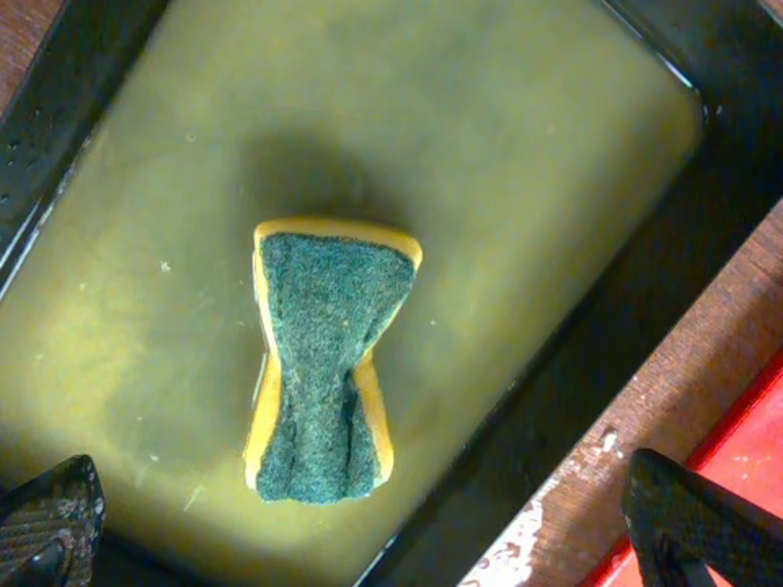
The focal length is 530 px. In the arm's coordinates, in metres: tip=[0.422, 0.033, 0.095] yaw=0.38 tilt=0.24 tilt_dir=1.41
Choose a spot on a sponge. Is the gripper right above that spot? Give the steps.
Sponge: at (335, 266)
Going straight down, the gripper lands at: (334, 342)
Error right in the picture ~ 0.001 m
Error up in the picture ~ 0.025 m
Picture right, in the arm's axes = (cos(yaw), sin(yaw)) = (cos(0.38), sin(0.38)) = (0.929, 0.371)
Picture up, in the arm's axes = (-sin(yaw), cos(yaw)) = (-0.371, 0.929)
Move = error right * picture right + error up * picture up = 0.001 * (0.929, 0.371) + 0.025 * (-0.371, 0.929) = (-0.008, 0.024) m
New position = tip + move = (0.422, 0.033) + (-0.008, 0.024) = (0.414, 0.057) m
Distance to move = sqrt((-0.008)**2 + 0.024**2) = 0.025 m
Lined up (within 0.02 m)? 0.025 >= 0.02, so no
